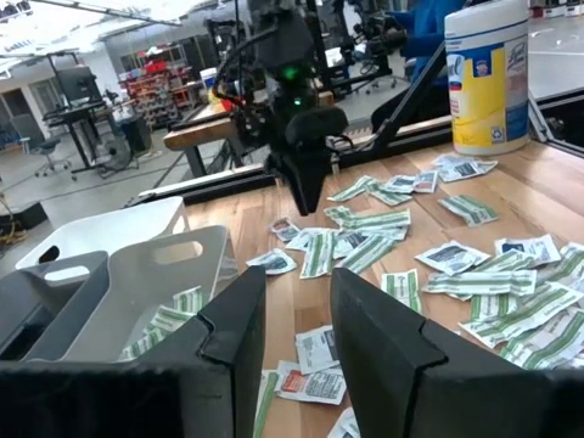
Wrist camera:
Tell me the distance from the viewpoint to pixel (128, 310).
approx. 16.4 inches
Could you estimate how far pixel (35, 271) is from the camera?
approx. 16.2 inches
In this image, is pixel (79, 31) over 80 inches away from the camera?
yep
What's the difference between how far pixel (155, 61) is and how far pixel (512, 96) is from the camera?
approx. 165.5 inches
